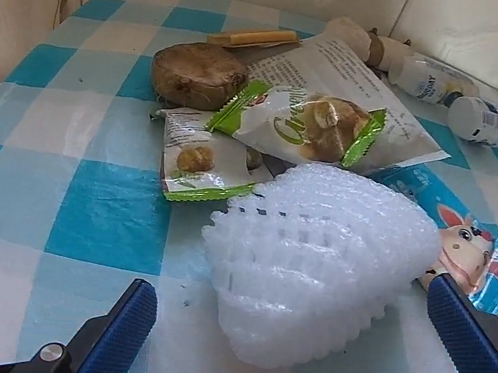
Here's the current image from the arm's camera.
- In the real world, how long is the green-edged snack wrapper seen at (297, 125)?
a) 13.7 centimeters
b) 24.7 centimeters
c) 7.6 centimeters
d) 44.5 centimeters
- c
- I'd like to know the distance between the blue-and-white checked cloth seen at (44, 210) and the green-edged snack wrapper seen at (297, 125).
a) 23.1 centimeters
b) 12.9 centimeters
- b
